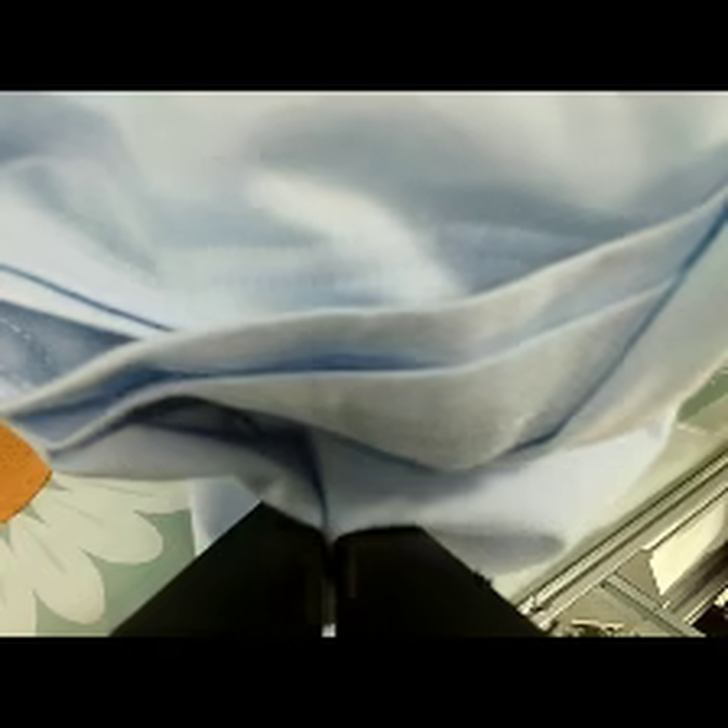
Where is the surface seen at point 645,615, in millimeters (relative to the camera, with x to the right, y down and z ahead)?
(151, 118, 385)

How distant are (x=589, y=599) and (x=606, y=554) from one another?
0.028 m

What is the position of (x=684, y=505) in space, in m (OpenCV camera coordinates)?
(0.197, 0.074, 0.445)

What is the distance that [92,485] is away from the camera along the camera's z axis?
17.7 centimetres

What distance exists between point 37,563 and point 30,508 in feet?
0.052

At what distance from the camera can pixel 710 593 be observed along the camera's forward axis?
560 millimetres

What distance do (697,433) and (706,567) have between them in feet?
0.533

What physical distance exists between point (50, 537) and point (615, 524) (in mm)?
313

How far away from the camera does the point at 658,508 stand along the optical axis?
0.429 m

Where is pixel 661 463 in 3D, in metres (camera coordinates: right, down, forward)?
(0.168, 0.045, 0.407)

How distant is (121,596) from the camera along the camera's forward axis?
0.197 m

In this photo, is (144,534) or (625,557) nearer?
(144,534)

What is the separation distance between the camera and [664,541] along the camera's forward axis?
43.8cm

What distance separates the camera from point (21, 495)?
0.166m

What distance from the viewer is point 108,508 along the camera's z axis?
18.3 centimetres

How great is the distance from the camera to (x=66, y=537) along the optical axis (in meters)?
0.178

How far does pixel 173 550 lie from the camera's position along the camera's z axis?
0.202 m

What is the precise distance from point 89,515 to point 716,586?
51.8 centimetres

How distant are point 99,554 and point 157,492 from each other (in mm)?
20
